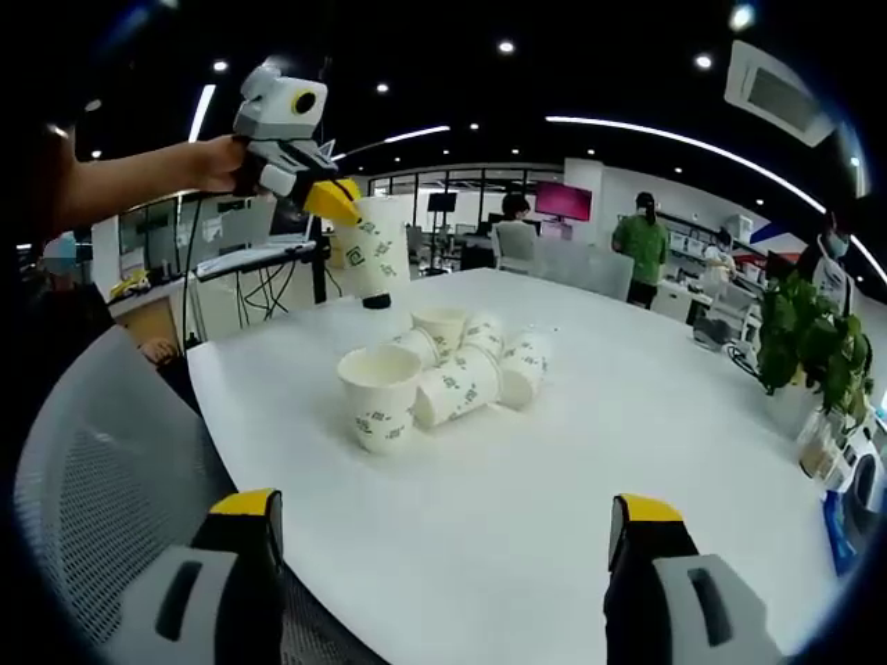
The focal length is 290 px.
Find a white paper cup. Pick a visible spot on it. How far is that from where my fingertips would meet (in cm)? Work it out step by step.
Where the fingertips would meet: pixel (468, 474), depth ≈ 12.8 cm
White paper cup: pixel (380, 377), depth ≈ 27.2 cm
Forward = object depth − fingertip depth = 27.2 − 12.8 = 14.4 cm
Right of the fingertips ≈ -7.2 cm
Down from the fingertips ≈ -3.4 cm
Distance = √(forward² + right² + down²) = √(14.4² + (-7.2)² + (-3.4)²) = 16.5 cm
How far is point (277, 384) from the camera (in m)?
0.350
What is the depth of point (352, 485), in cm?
22.3
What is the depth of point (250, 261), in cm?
47.2
